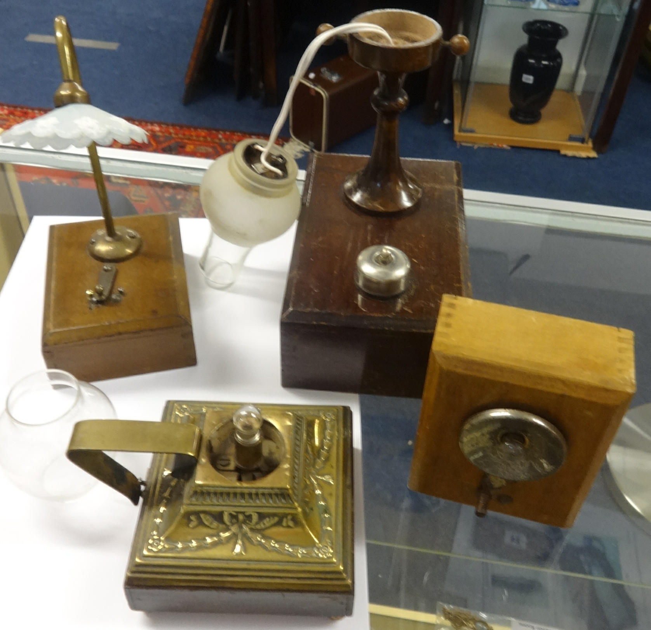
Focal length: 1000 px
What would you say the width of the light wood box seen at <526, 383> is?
~17.3 centimeters.
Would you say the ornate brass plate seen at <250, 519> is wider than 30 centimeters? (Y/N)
N.
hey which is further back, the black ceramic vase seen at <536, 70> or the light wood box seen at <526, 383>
The black ceramic vase.
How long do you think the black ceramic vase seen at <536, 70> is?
~20.0 centimeters.
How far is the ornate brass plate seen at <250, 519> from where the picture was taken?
~75.9 centimeters.
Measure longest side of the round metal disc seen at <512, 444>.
~8.0 centimeters.
